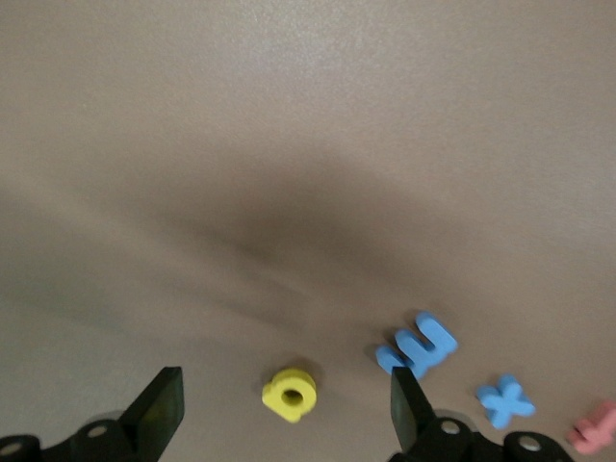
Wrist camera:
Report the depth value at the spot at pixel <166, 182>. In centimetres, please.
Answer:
16.4 centimetres.
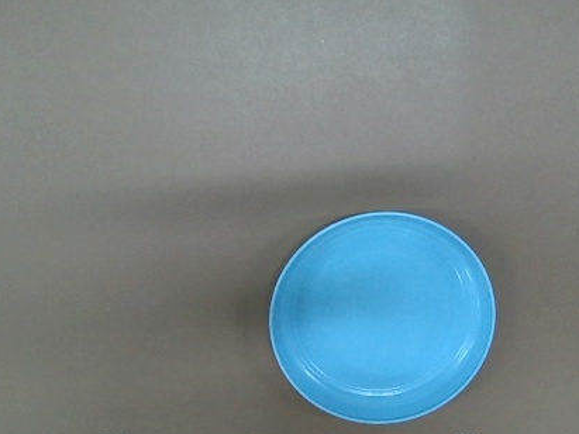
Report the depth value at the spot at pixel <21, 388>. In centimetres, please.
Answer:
51.6 centimetres.
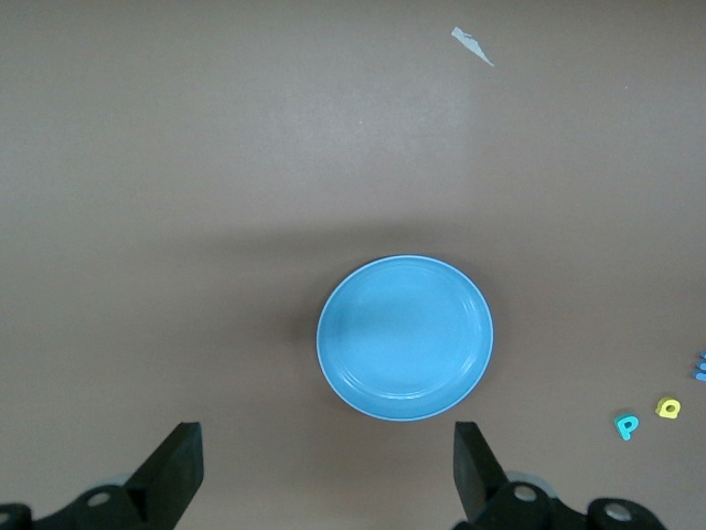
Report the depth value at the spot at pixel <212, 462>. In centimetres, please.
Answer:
52.9 centimetres.
